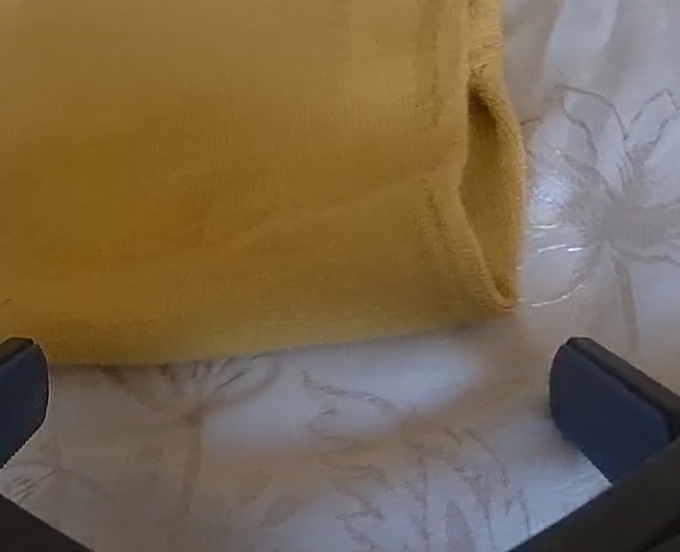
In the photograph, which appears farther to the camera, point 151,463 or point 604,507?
point 151,463

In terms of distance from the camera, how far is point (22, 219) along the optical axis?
0.713ft

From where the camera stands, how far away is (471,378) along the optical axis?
15.1 cm

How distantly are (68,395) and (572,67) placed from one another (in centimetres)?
15.3

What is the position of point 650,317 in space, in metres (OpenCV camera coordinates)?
(0.062, 0.010, 0.148)

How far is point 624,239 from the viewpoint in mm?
160

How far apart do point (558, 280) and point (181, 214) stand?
3.75 inches

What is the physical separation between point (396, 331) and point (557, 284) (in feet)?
0.115

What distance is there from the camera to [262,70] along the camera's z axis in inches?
8.38

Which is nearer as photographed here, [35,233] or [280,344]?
[280,344]

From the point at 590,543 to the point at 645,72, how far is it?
15.1cm

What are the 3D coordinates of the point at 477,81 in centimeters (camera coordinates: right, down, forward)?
(3.6, -4.9, 19.2)

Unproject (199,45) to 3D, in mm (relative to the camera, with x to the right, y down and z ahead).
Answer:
(-44, -72, 233)

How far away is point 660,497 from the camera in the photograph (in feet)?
0.231

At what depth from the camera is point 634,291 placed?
152mm

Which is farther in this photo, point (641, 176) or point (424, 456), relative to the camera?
point (641, 176)

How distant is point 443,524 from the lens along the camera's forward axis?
0.138 m

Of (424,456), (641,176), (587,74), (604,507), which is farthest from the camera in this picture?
(587,74)

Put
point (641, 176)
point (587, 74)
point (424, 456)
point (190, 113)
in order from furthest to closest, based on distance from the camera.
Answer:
point (190, 113) → point (587, 74) → point (641, 176) → point (424, 456)

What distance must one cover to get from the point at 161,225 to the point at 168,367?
3.9 centimetres

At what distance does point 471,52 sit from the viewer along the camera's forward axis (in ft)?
0.649

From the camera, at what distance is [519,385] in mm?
147

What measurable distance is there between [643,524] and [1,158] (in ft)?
0.755
